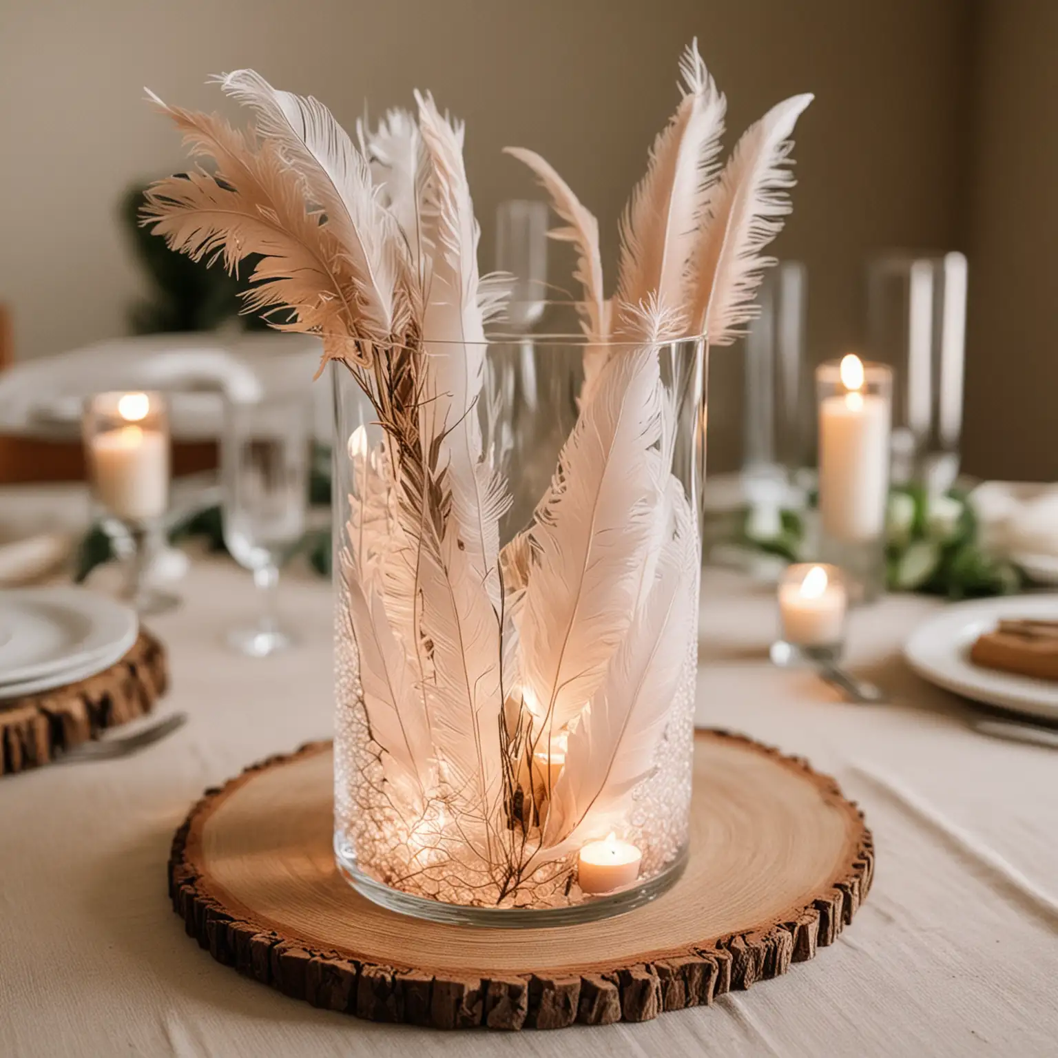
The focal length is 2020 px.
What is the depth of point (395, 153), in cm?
95.7
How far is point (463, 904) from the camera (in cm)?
92.0
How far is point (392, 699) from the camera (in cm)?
91.6
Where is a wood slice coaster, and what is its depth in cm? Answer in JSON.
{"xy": [524, 974], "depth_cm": 86.9}
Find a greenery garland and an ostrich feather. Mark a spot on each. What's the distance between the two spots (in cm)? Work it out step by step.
Greenery garland: at (910, 545), depth ≈ 154.5 cm
Ostrich feather: at (458, 353), depth ≈ 87.8 cm
Difference across the image ≈ 33.4 cm
Depth difference = 154.5 - 87.8 = 66.7 cm
Distance = √(difference across the image² + depth difference²) = √(33.4² + 66.7²) = 74.6 cm
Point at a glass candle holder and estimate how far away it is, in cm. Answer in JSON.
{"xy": [519, 629], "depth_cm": 90.7}
